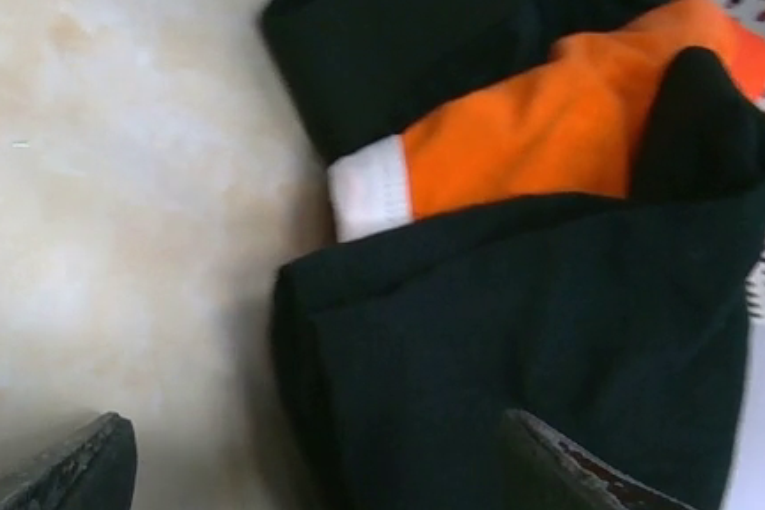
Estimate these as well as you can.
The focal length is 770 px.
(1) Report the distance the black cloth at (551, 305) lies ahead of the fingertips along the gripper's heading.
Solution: 48 mm in the pointing direction.
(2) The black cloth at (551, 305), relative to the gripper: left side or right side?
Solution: Right, as far as I can tell.
